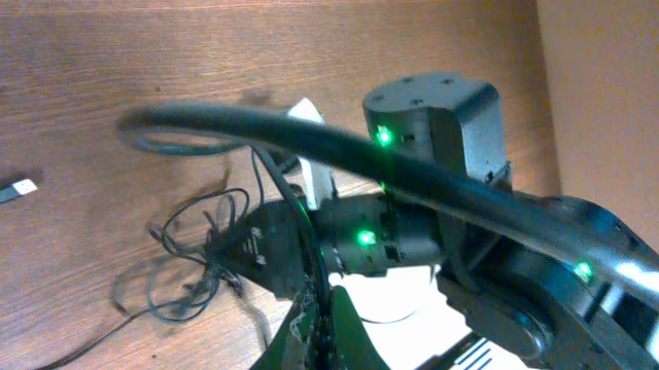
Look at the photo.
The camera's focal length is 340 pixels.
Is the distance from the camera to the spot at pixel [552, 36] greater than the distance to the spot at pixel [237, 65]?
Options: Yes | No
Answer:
Yes
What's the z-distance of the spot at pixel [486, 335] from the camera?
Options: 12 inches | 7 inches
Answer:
7 inches
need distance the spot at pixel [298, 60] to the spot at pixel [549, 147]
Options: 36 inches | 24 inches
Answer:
24 inches
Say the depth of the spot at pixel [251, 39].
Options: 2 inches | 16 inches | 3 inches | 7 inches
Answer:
16 inches
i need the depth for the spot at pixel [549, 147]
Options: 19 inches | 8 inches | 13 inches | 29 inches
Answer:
29 inches
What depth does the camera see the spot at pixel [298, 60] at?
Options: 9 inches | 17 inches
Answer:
17 inches
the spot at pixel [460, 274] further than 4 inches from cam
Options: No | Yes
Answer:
Yes
